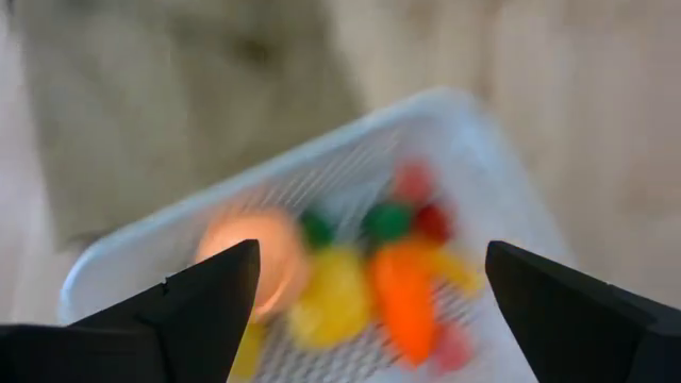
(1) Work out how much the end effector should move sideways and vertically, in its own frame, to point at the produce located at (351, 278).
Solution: left: 0.6 centimeters, down: 5.1 centimeters
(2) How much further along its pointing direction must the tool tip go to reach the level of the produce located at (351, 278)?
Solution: roughly 6.3 centimeters
